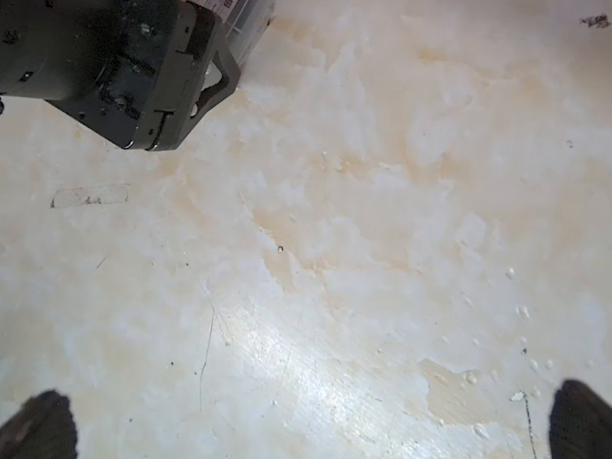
1. What distance is the spot at (x=486, y=31) from the camera at in inches? Round it.
about 10 inches
2. Measure the straight-line distance from the spot at (x=510, y=231) to the spot at (x=331, y=132). Report lengths in inches. Round it.
about 4 inches
3. What's the distance to the spot at (x=510, y=231) from the camera position in inches? Round it.
about 10 inches
4. Which would the camera see as farther away: the spot at (x=331, y=132) or the spot at (x=139, y=234)?
the spot at (x=139, y=234)
5. If I'm looking through this camera, how far away is the spot at (x=368, y=144) in inches? Round it.
about 11 inches
6. Estimate how far from the lens the spot at (x=598, y=276) is. Report lengths in inches. Round it.
about 10 inches
7. From the spot at (x=368, y=144), how far is the spot at (x=598, y=276) in inches? Round it.
about 5 inches
8. Can you tell how far the spot at (x=525, y=141) is from the camera in inches? Round it.
about 10 inches
